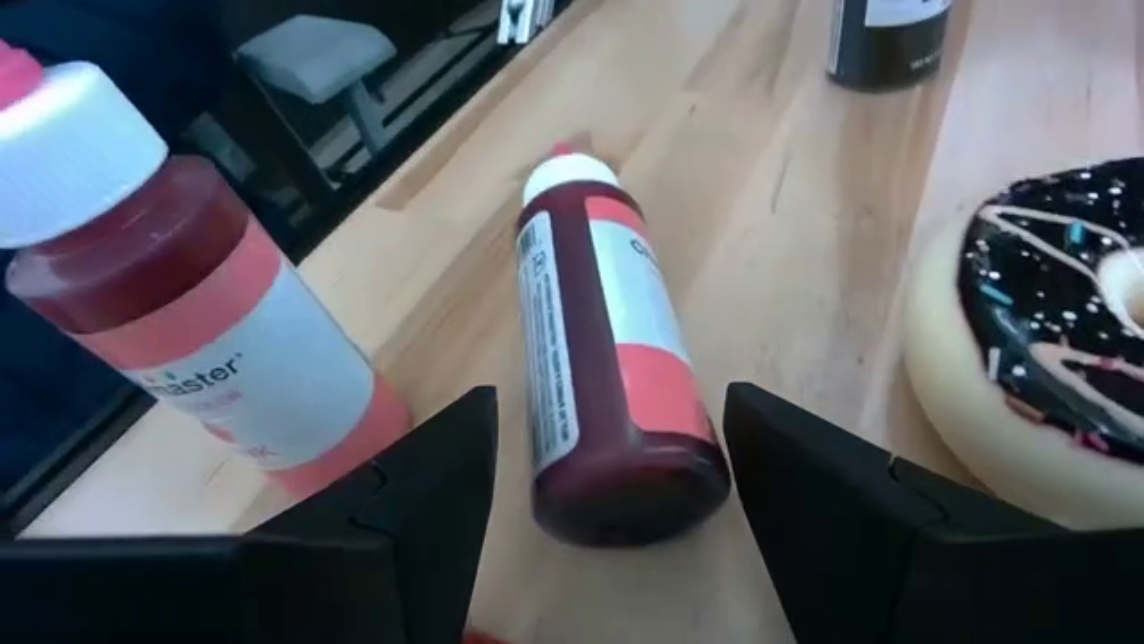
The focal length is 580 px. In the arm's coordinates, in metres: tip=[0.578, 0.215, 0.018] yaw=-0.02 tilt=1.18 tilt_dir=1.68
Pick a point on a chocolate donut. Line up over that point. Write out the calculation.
Chocolate donut: pixel (1046, 267)
Spot straight below the gripper: (626, 416)
Gap right in the picture ≈ 0.073 m
Gap up in the picture ≈ 0.008 m
Picture right, in the arm's axes = (cos(yaw), sin(yaw)) = (cos(-0.02), sin(-0.02)) = (1.000, -0.020)
Picture up, in the arm's axes = (-sin(yaw), cos(yaw)) = (0.020, 1.000)
Move = gap right × picture right + gap up × picture up = 0.073 × (1.000, -0.020) + 0.008 × (0.020, 1.000) = (0.073, 0.007) m
Target = tip + move = (0.578, 0.215) + (0.073, 0.007) = (0.651, 0.222) m
Distance to move = √(0.073² + 0.007²) = 0.073 m
Lined up to begin with (within 0.02 m)? 0.073 ≥ 0.02, so no
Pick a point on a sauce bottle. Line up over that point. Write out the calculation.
Sauce bottle: pixel (149, 265)
Spot straight below the gripper: (626, 416)
Gap right in the picture ≈ -0.059 m
Gap up in the picture ≈ 0.000 m
Picture right, in the arm's axes = (cos(yaw), sin(yaw)) = (cos(-0.02), sin(-0.02)) = (1.000, -0.020)
Picture up, in the arm's axes = (-sin(yaw), cos(yaw)) = (0.020, 1.000)
Move = gap right × picture right + gap up × picture up = -0.059 × (1.000, -0.020) + 0.000 × (0.020, 1.000) = (-0.059, 0.001) m
Target = tip + move = (0.578, 0.215) + (-0.059, 0.001) = (0.519, 0.216) m
Distance to move = √((-0.059)² + 0.001²) = 0.059 m
Lined up to begin with (within 0.02 m)? 0.059 ≥ 0.02, so no
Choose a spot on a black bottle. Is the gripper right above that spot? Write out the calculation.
Black bottle: pixel (887, 38)
Spot straight below the gripper: (626, 416)
Gap right in the picture ≈ 0.089 m
Gap up in the picture ≈ 0.119 m
Picture right, in the arm's axes = (cos(yaw), sin(yaw)) = (cos(-0.02), sin(-0.02)) = (1.000, -0.020)
Picture up, in the arm's axes = (-sin(yaw), cos(yaw)) = (0.020, 1.000)
Move = gap right × picture right + gap up × picture up = 0.089 × (1.000, -0.020) + 0.119 × (0.020, 1.000) = (0.091, 0.117) m
Target = tip + move = (0.578, 0.215) + (0.091, 0.117) = (0.669, 0.332) m
Distance to move = √(0.091² + 0.117²) = 0.148 m
Lined up (within 0.02 m)? 0.148 ≥ 0.02, so no
